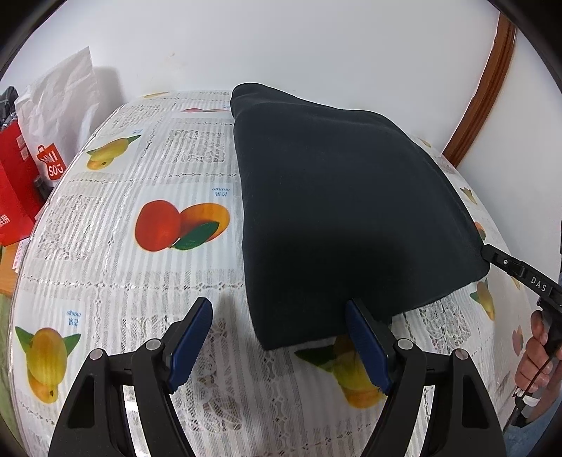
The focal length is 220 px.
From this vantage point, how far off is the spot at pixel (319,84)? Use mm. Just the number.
387

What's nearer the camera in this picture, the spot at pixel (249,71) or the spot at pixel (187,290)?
spot at pixel (187,290)

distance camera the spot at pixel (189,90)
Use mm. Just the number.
345

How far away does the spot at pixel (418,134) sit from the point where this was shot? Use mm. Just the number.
513

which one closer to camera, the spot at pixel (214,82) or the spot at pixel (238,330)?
spot at pixel (238,330)

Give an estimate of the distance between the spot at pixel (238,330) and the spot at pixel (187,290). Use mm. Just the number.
44

